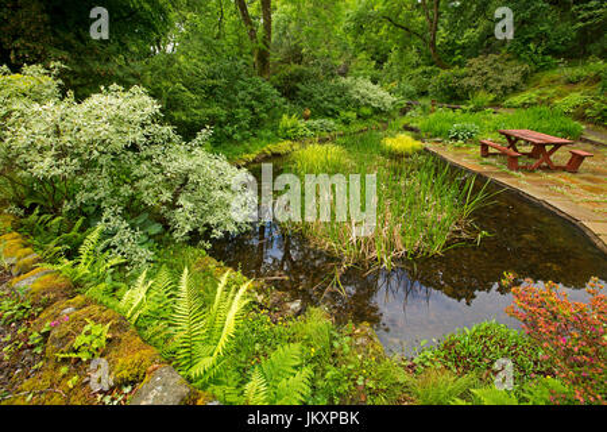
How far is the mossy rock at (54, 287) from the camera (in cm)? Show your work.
Endpoints: (29, 289), (74, 289)
Real size ≈ 31.0 cm
Size in pixels = 74 - 29 = 45 px
Focal length ≈ 260 px
Distance from the camera = focal length * real size / size in pixels = 260 * 31.0 / 45 = 179.1 cm
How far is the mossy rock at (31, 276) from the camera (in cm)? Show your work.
Endpoints: (12, 286), (49, 269)
Real size ≈ 29.6 cm
Size in pixels = sqrt((49 - 12)^2 + (286 - 269)^2) = 41 px
Distance from the camera = focal length * real size / size in pixels = 260 * 29.6 / 41 = 187.7 cm
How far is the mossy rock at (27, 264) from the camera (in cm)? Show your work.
Endpoints: (11, 270), (40, 258)
Real size ≈ 24.4 cm
Size in pixels = sqrt((40 - 11)^2 + (270 - 258)^2) = 31 px
Distance from the camera = focal length * real size / size in pixels = 260 * 24.4 / 31 = 204.6 cm
